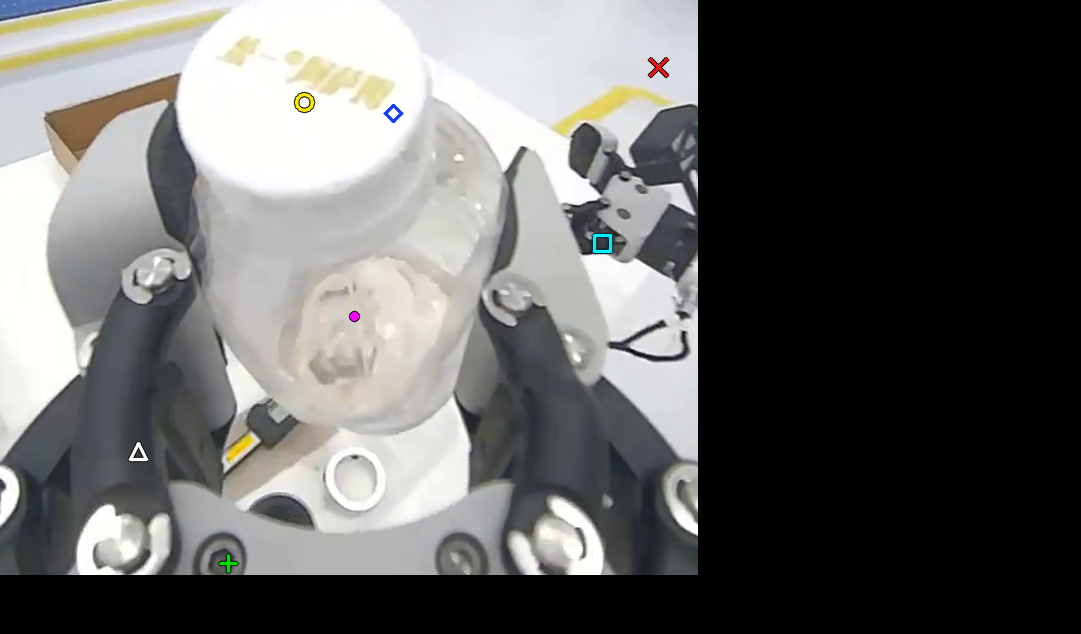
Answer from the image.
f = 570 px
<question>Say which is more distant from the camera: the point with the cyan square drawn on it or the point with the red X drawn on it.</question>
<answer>point with the red X drawn on it</answer>
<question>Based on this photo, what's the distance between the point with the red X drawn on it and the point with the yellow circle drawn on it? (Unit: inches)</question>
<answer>140.5</answer>
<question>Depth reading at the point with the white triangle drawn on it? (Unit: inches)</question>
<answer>3.0</answer>
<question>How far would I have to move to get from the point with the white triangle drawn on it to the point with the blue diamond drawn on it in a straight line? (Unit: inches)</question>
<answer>2.2</answer>
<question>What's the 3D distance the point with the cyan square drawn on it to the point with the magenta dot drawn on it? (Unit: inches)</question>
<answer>16.8</answer>
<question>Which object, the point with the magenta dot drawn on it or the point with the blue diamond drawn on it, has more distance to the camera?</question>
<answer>point with the magenta dot drawn on it</answer>
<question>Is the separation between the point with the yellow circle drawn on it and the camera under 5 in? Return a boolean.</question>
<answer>true</answer>
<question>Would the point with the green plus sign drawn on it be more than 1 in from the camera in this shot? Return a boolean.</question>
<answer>true</answer>
